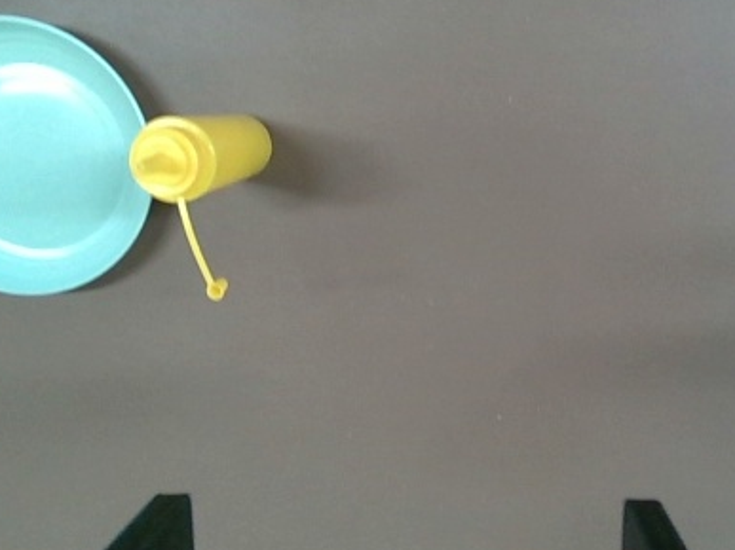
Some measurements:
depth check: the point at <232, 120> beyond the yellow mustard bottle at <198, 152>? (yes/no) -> yes
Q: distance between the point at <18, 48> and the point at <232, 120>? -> The straight-line distance between the point at <18, 48> and the point at <232, 120> is 17.8 centimeters.
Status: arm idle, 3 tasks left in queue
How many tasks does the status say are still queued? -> 3 tasks
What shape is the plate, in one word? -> Round
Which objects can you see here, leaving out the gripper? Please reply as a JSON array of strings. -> ["plate", "squeeze bottle"]
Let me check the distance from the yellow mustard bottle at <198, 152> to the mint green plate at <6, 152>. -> The Euclidean distance from the yellow mustard bottle at <198, 152> to the mint green plate at <6, 152> measures 23.3 centimeters.
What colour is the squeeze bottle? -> The squeeze bottle is yellow.
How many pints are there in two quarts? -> There are four pints in two quarts.
